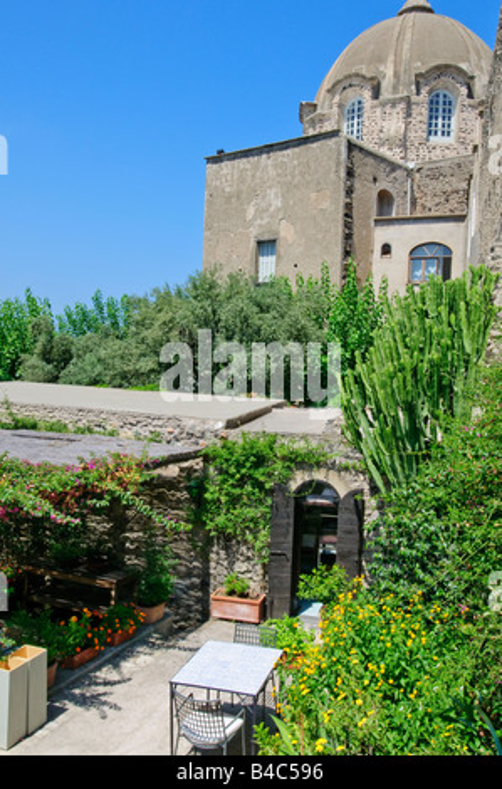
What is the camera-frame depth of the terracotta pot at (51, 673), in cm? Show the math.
Edges: (53, 662), (49, 689)
Actual size parallel to the image plane: about 34.1 cm
Apparent size = sqrt((53 - 49)^2 + (689 - 662)^2) = 27 px
Focal length: about 630 px
Depth = focal length * actual size / apparent size = 630 * 34.1 / 27 = 795.7 cm
